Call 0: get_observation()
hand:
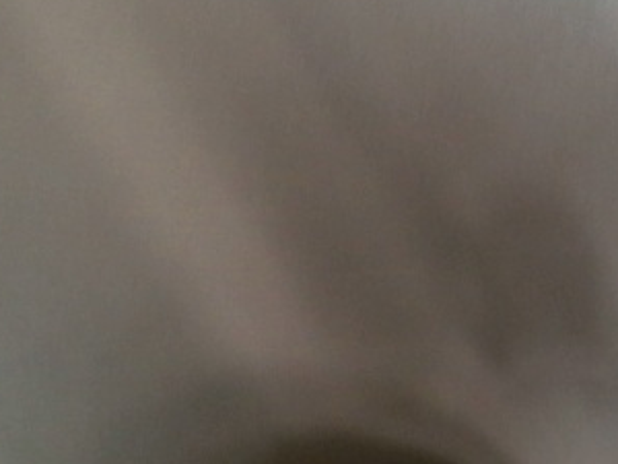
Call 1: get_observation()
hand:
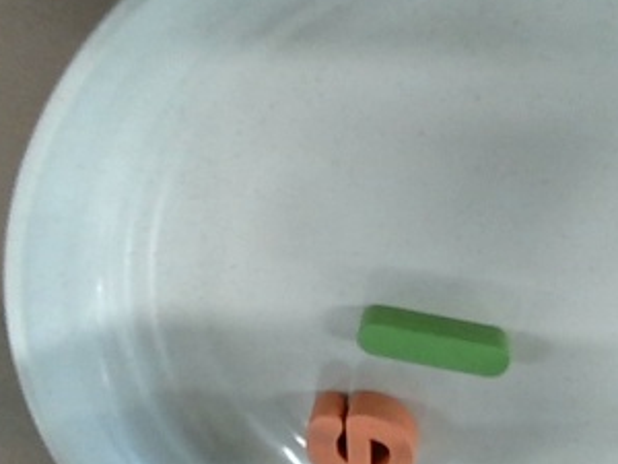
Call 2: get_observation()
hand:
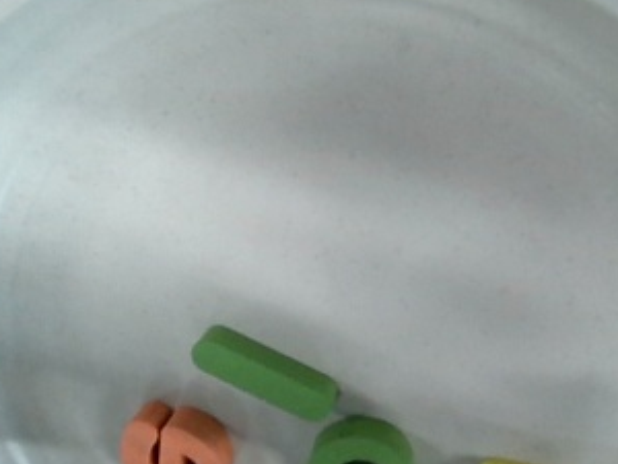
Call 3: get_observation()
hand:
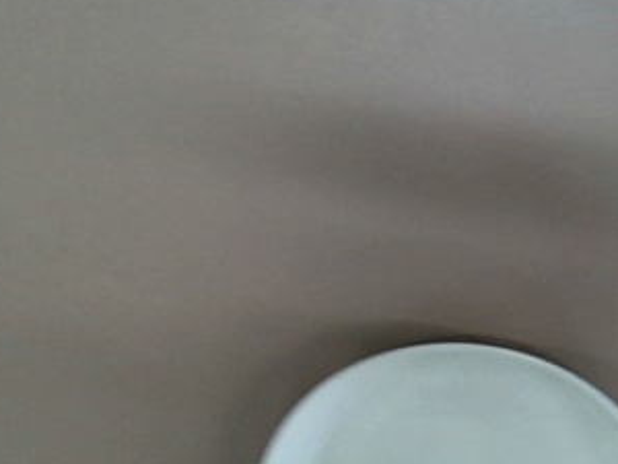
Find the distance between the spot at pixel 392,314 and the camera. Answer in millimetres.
378 millimetres

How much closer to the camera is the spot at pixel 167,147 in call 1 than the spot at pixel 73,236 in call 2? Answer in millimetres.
25 millimetres

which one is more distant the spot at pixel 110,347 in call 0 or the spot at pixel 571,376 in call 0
the spot at pixel 110,347 in call 0

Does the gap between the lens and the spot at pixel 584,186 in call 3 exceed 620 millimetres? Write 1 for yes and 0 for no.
0

